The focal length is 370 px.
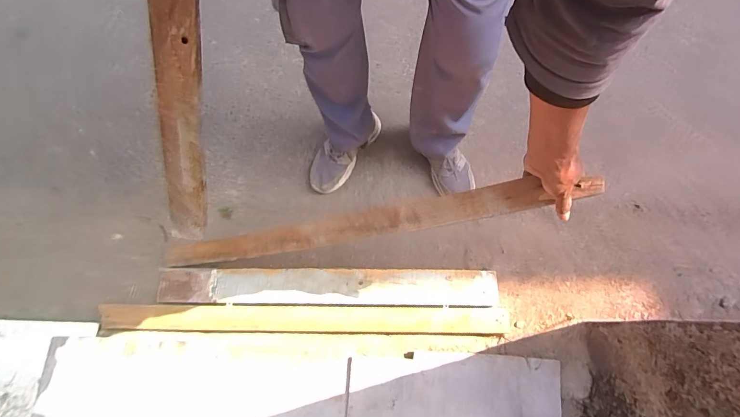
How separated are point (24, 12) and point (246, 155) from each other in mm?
970

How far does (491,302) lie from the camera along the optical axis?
954 millimetres

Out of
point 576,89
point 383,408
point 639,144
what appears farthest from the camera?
point 639,144

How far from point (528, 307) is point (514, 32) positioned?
0.80 meters

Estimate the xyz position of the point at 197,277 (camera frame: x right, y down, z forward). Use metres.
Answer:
(-0.470, 0.190, 1.017)

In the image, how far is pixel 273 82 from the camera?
1.19 metres

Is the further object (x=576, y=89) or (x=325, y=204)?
(x=325, y=204)

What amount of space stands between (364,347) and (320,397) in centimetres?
15.9

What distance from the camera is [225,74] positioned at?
1184 millimetres

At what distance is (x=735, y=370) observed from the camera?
523 millimetres

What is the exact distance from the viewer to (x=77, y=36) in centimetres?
130.0

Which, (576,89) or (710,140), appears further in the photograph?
(710,140)

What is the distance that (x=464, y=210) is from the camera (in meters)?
0.66

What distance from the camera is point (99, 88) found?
4.001 feet

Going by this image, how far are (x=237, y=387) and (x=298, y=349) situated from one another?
0.17m

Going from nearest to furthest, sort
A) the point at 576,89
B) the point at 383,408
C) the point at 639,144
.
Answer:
the point at 576,89
the point at 383,408
the point at 639,144

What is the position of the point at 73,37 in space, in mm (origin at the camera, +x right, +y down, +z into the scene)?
(-1013, -584, 1293)

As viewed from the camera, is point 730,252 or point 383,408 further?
point 730,252

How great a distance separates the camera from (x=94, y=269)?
104.8 centimetres

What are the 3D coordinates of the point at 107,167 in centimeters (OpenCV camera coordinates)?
(-77.9, -12.1, 111.9)

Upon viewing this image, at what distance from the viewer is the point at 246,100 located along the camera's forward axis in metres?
1.18

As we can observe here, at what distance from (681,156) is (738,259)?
0.32 m

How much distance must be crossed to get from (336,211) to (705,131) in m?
1.16
